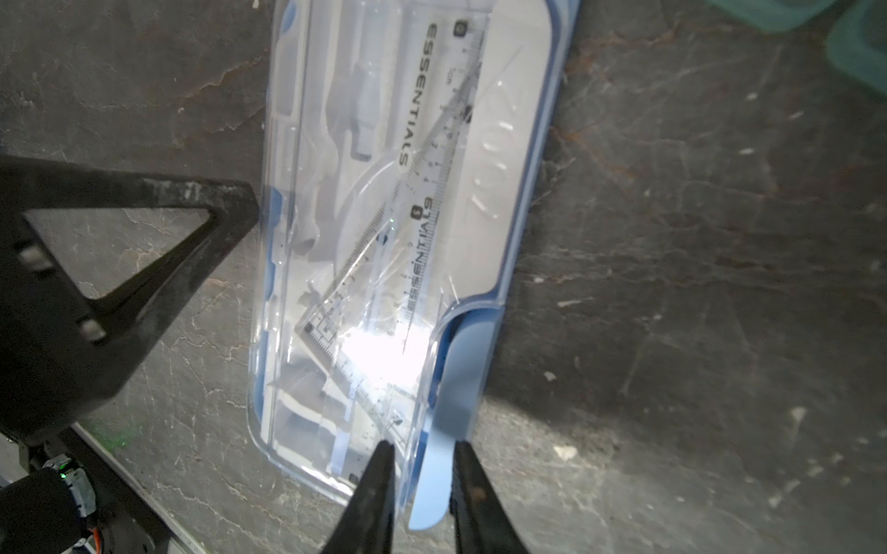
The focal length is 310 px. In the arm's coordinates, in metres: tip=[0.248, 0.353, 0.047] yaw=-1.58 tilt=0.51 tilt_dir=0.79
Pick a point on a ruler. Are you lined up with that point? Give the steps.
Ruler: pixel (365, 331)
Spot straight below the gripper: (439, 437)
Gap right in the picture: about -0.031 m
Gap up in the picture: about 0.029 m
Picture right, in the arm's axes = (cos(yaw), sin(yaw)) = (cos(-1.58), sin(-1.58)) = (-0.009, -1.000)
Picture up, in the arm's axes = (-sin(yaw), cos(yaw)) = (1.000, -0.009)
Move = gap right * picture right + gap up * picture up = -0.031 * (-0.009, -1.000) + 0.029 * (1.000, -0.009) = (0.029, 0.031) m
Goal = tip + move = (0.248, 0.353) + (0.029, 0.031) = (0.277, 0.384) m
Distance to move = sqrt(0.029^2 + 0.031^2) = 0.042 m
Lined up (within 0.02 m)? 0.042 >= 0.02, so no
